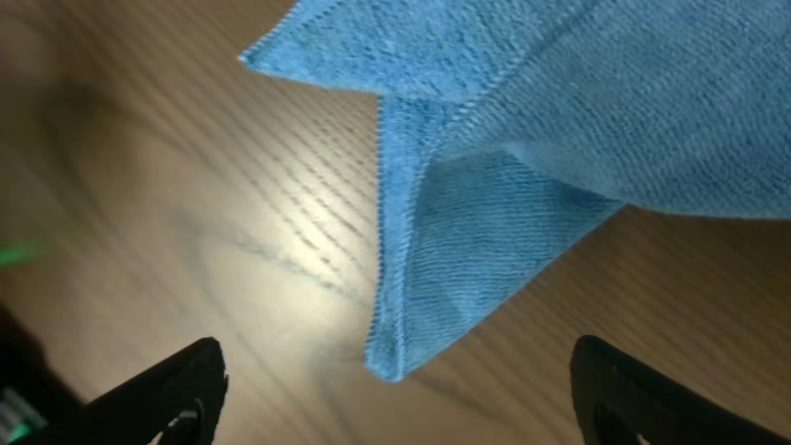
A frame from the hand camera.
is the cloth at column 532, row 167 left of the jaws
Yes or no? No
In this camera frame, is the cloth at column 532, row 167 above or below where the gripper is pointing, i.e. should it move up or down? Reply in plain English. Up, in the image.
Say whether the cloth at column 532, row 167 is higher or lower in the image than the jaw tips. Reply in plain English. In the image, the cloth at column 532, row 167 appears higher than the jaw tips.
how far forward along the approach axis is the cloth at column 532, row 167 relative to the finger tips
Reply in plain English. About 2.9 inches.
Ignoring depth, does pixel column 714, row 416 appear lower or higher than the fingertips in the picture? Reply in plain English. In the picture, pixel column 714, row 416 appears lower than the fingertips.
